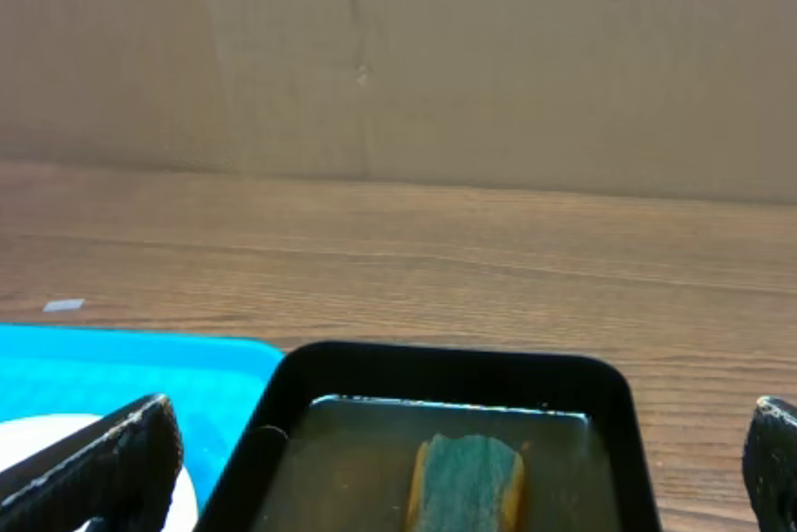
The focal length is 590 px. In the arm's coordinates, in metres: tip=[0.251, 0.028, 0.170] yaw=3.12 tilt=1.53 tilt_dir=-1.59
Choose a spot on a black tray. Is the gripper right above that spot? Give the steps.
Black tray: at (413, 376)
Going straight down, the gripper lands: below the image
Gap right in the image ≈ -0.026 m
Gap up in the image ≈ 0.186 m
Image right, in the arm's axes = (cos(yaw), sin(yaw)) = (cos(3.12), sin(3.12)) = (-1.000, 0.022)
Image up, in the arm's axes = (-sin(yaw), cos(yaw)) = (-0.022, -1.000)
Move = gap right · image right + gap up · image up = -0.026 · (-1.000, 0.022) + 0.186 · (-0.022, -1.000) = (0.022, -0.187) m
New position = tip + move = (0.251, 0.028) + (0.022, -0.187) = (0.273, -0.159) m
Length of the move = √(0.022² + (-0.187)²) = 0.188 m
Lined up (within 0.02 m)? 0.188 ≥ 0.02, so no
